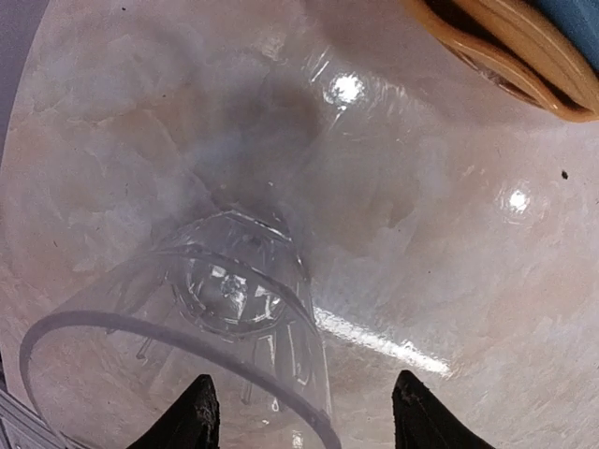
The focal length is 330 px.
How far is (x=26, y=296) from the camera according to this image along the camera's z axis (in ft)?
0.516

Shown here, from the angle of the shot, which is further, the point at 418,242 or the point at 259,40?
the point at 418,242

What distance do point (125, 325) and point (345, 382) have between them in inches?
4.81

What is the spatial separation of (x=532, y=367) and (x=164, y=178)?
236mm

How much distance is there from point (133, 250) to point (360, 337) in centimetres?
11.7

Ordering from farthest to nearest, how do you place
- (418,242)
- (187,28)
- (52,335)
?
(52,335) → (418,242) → (187,28)

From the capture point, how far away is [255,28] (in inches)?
4.35

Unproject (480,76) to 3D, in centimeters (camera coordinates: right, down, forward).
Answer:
(7.4, -6.1, 11.2)

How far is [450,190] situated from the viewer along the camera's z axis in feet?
0.423

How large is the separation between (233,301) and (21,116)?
0.484 feet

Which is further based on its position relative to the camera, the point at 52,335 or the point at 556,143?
the point at 52,335

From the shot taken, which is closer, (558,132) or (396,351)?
(558,132)

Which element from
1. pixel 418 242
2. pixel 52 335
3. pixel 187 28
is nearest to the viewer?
pixel 187 28

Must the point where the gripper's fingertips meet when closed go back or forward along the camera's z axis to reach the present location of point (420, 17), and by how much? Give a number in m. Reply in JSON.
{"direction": "back", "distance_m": 0.030}

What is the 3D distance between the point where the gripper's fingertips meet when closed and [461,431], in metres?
0.051

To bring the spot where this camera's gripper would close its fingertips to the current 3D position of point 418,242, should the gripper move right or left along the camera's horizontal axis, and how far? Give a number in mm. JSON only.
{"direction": "right", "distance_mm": 50}

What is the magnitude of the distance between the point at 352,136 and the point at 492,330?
12.8 cm

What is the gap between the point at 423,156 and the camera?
125 millimetres

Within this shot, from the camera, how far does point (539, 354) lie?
15.9 cm

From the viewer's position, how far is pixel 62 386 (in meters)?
0.181

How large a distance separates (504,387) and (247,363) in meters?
0.163

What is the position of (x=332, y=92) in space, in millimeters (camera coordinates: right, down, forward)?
(12, -50, 118)

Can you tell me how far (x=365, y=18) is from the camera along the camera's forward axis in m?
0.108

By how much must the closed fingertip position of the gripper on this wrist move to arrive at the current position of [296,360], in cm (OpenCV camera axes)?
(-0.3, 1.7, 6.2)

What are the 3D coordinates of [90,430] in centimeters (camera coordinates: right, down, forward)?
(-17.6, 17.2, 19.9)

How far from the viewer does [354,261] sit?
5.54 inches

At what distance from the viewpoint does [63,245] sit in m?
0.143
